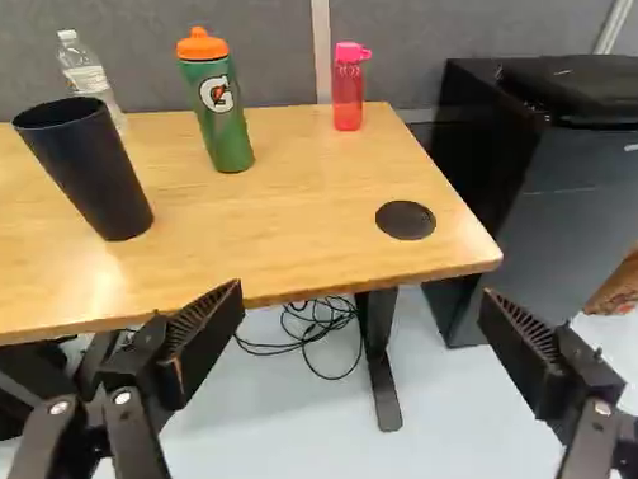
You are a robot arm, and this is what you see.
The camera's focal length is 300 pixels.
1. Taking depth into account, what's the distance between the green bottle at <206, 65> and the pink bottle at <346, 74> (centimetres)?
About 28.4 centimetres, straight-line.
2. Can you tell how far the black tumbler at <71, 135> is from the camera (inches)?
It's about 12.5 inches away.
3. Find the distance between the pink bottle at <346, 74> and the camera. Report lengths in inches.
It's about 24.7 inches away.
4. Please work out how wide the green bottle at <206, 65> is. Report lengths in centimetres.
My estimate is 7.5 centimetres.
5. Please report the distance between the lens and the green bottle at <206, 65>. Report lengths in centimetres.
Roughly 43.9 centimetres.
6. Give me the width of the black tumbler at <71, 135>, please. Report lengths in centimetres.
I'd estimate 8.6 centimetres.
